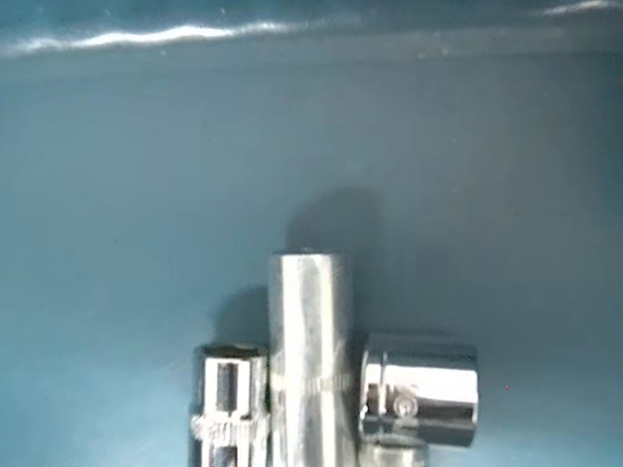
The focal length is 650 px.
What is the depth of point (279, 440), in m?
0.128
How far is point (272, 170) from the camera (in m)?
0.134
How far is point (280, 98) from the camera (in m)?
0.132
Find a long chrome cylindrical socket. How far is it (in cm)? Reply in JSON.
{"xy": [308, 283], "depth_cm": 12.2}
